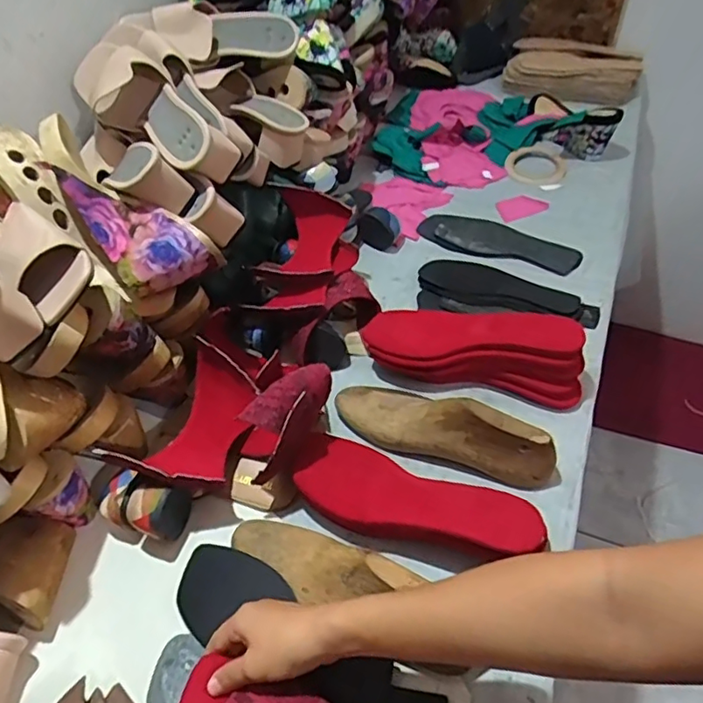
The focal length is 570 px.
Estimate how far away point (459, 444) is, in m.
0.570
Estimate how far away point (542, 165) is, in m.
0.992
